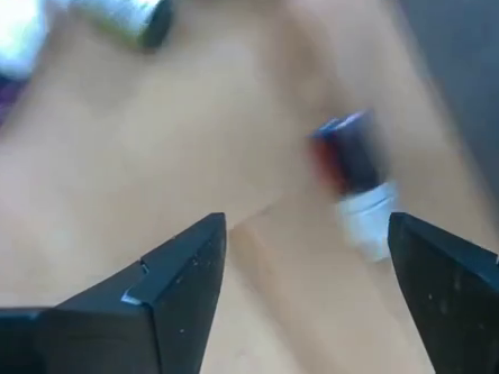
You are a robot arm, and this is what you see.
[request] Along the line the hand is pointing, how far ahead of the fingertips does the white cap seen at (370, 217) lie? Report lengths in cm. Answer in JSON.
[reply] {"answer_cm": 1.4}
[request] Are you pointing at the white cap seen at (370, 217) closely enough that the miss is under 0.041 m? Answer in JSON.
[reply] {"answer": true}
